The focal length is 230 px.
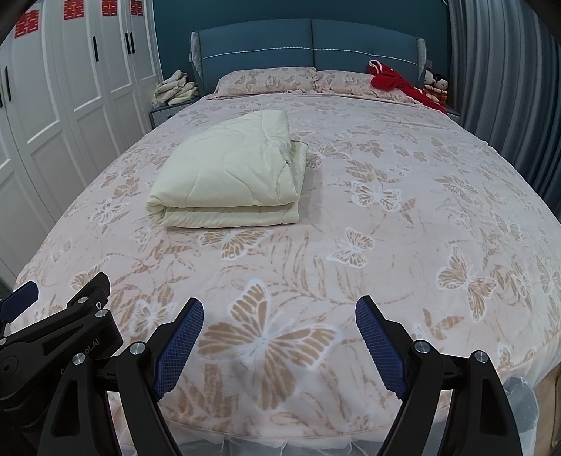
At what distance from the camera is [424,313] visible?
0.234 metres

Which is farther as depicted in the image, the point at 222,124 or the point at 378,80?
the point at 378,80

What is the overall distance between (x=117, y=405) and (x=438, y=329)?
40.1 cm

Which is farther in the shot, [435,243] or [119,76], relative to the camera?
[119,76]

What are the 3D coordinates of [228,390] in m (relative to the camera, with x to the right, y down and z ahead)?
(-0.054, 0.167, 0.190)

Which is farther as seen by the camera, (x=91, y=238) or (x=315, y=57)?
(x=315, y=57)

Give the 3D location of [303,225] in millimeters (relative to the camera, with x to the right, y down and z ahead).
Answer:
(37, -4, 368)

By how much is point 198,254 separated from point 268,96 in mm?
1255

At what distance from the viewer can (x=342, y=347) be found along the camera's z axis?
0.713ft

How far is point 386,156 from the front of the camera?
0.563 m

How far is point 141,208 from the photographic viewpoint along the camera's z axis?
1.441 ft

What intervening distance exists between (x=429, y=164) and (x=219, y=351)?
671mm

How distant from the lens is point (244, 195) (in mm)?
330

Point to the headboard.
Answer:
(311, 40)

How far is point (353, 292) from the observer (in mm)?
271

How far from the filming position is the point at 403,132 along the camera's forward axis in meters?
0.741

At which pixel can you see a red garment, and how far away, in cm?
(393,83), 119.7 cm

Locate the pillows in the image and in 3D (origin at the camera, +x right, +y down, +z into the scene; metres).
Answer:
(271,79), at (-0.058, -0.973, 1.276)

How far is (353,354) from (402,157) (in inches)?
21.76

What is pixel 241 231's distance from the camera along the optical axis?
365 mm
